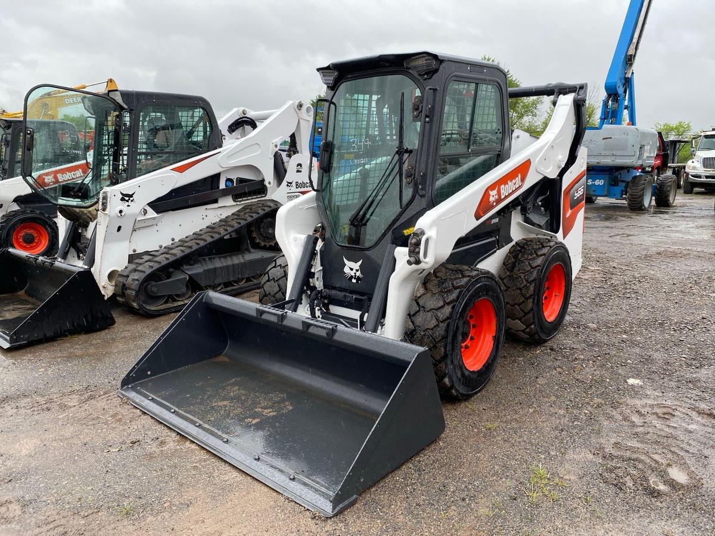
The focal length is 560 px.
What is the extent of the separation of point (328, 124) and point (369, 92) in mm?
438

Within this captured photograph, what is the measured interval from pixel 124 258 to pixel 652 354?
509 cm

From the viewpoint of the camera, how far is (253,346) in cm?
393

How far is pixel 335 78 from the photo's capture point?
3.97 metres

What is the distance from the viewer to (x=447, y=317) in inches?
132

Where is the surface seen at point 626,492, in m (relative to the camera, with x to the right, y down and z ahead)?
(1.31, 1.09, 2.73)

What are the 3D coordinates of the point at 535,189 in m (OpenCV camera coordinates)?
(1.45, -0.64, 4.58)

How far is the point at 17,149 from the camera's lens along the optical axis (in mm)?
9227

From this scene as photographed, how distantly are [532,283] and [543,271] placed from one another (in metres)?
0.14

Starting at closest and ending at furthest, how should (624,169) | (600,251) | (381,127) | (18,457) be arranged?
1. (18,457)
2. (381,127)
3. (600,251)
4. (624,169)

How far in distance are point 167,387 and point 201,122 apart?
3968 millimetres

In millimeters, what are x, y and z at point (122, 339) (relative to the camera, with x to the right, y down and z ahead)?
(-2146, 650, 5125)

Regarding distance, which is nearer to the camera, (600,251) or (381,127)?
(381,127)

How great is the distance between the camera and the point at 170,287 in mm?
5902

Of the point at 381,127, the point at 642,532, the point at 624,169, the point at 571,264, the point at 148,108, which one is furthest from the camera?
the point at 624,169

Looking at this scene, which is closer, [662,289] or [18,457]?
[18,457]

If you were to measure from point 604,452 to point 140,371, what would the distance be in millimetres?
2900

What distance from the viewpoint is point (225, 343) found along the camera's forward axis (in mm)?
4094

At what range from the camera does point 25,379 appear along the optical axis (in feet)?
13.8

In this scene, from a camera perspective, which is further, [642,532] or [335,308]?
[335,308]

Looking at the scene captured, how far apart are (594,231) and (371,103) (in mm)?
8678

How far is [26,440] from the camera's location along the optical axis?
3.30m

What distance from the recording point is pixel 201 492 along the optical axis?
276cm
